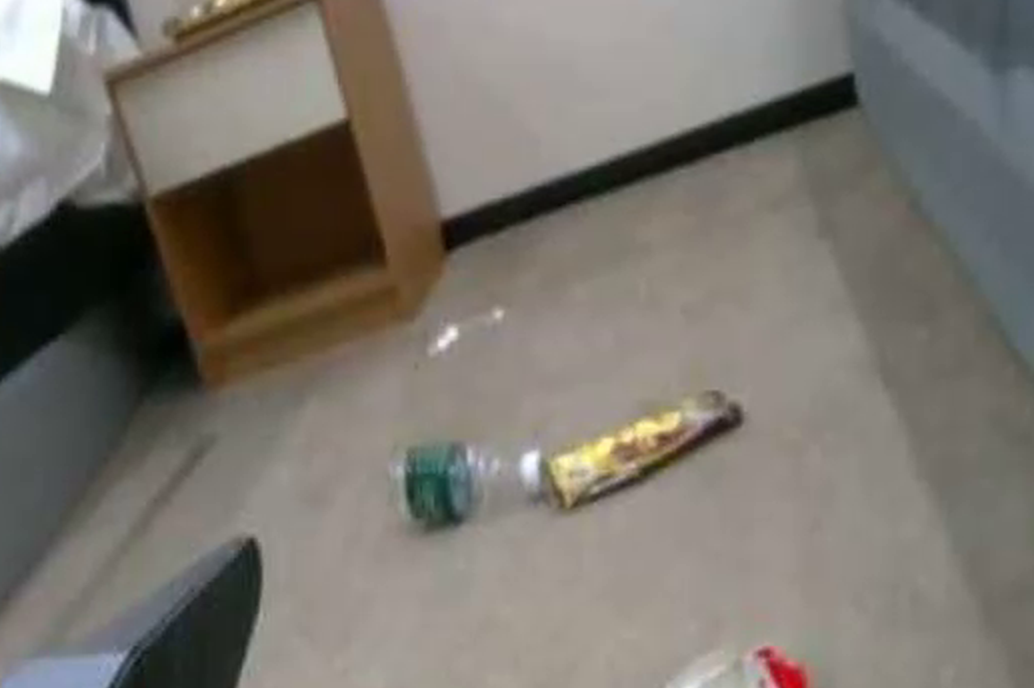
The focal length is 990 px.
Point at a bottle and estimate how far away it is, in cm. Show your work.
Position in the image: (441, 481)
Edge pixels: (394, 490), (541, 475)
Size in pixels = sqrt((541 - 394)**2 + (490 - 475)**2) = 148 px
True size ~ 16.0 cm
Distance from the camera = focal length * true size / size in pixels = 990 * 16.0 / 148 = 107.0 cm
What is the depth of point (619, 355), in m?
1.284
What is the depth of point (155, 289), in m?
1.902
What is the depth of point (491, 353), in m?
1.453
